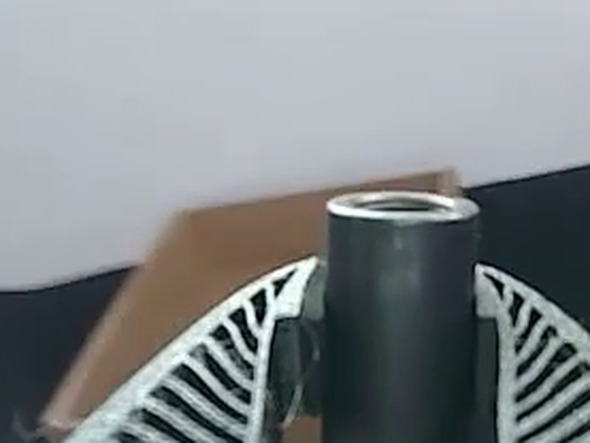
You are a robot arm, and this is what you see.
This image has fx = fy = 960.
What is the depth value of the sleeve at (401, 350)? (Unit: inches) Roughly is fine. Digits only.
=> 5
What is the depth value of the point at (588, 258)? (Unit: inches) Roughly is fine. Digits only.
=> 18
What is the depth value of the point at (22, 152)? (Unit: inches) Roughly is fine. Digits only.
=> 22
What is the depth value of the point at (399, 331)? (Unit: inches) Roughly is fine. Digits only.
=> 5
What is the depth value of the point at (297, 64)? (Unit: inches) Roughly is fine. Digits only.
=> 20
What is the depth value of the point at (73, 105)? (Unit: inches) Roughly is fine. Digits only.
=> 22
